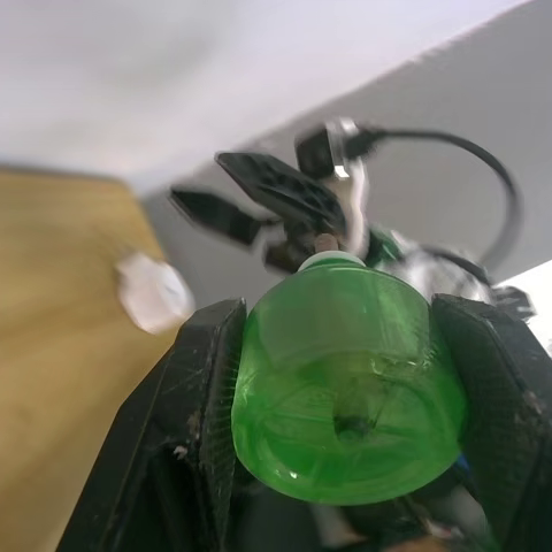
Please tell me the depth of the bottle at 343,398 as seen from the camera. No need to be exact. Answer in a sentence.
Seen from the camera, the bottle at 343,398 lies at a depth of 8 cm.
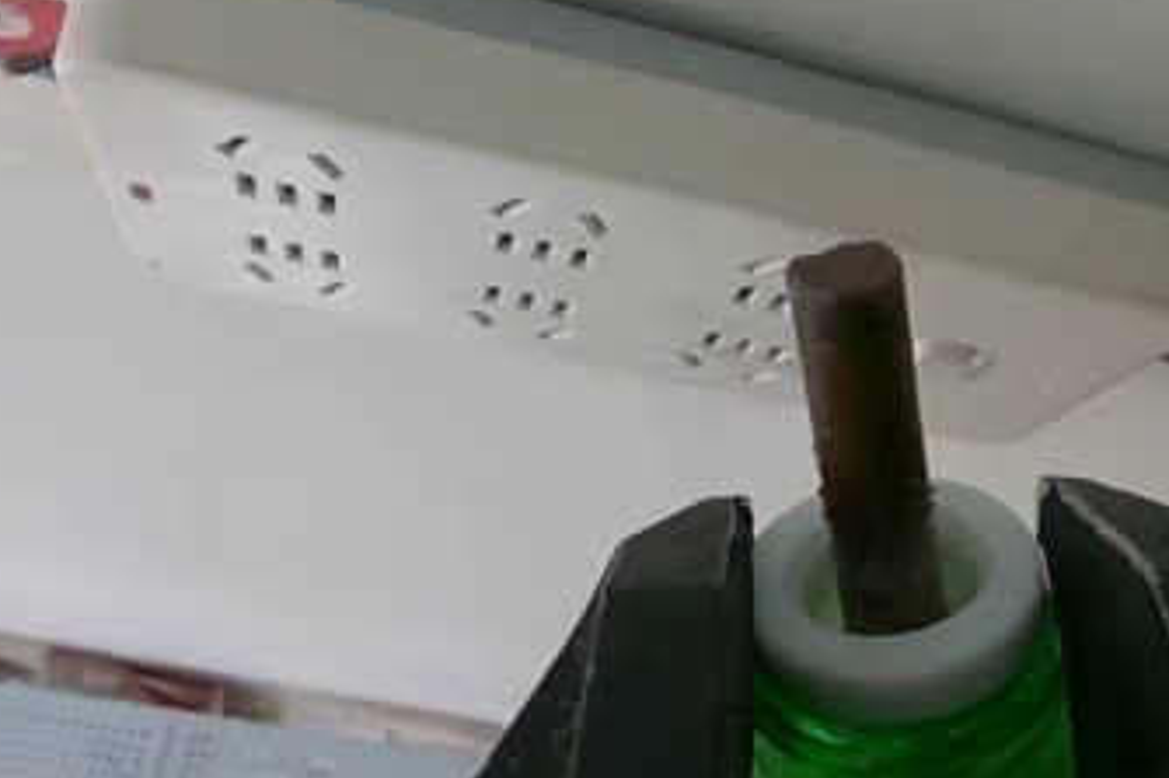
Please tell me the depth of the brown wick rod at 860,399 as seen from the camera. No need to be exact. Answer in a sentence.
Seen from the camera, the brown wick rod at 860,399 lies at a depth of 9 cm.
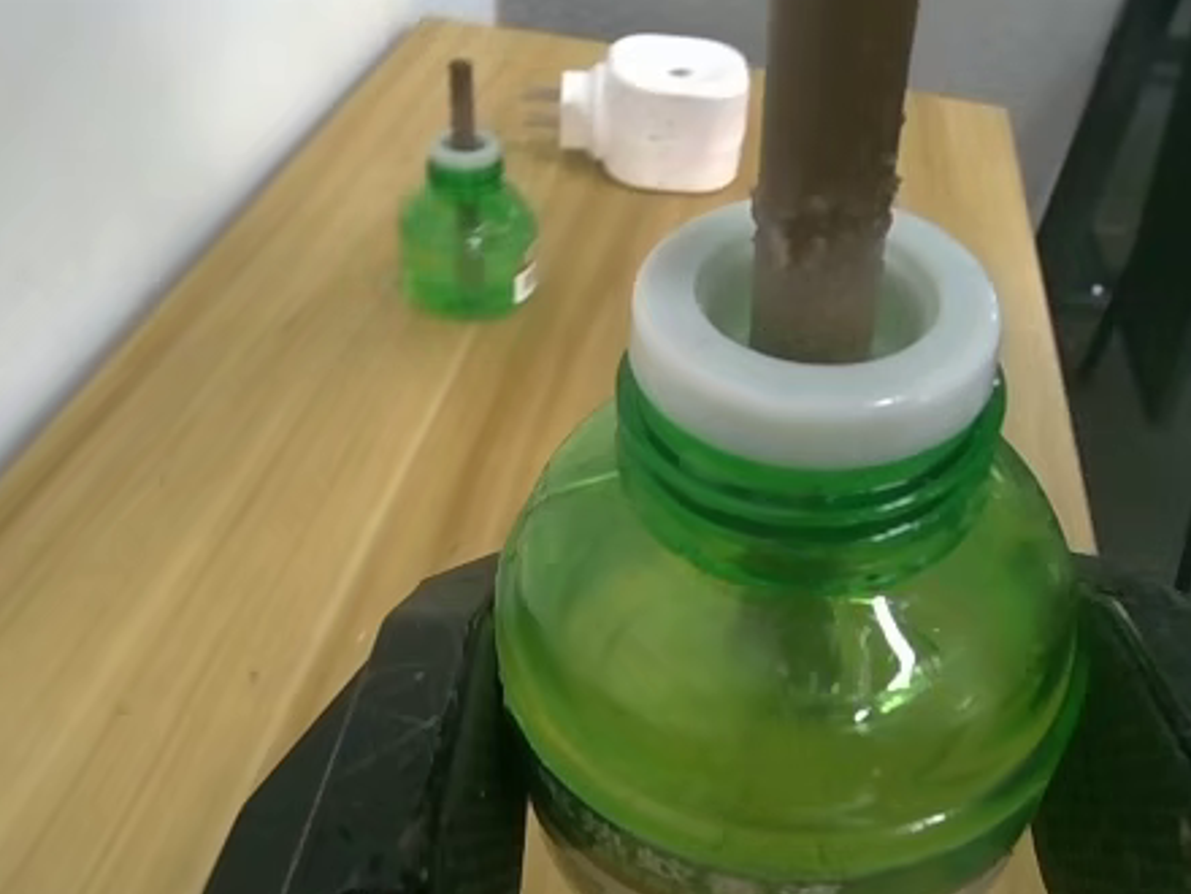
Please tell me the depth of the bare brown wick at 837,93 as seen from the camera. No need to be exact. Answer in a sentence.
Seen from the camera, the bare brown wick at 837,93 lies at a depth of 6 cm.
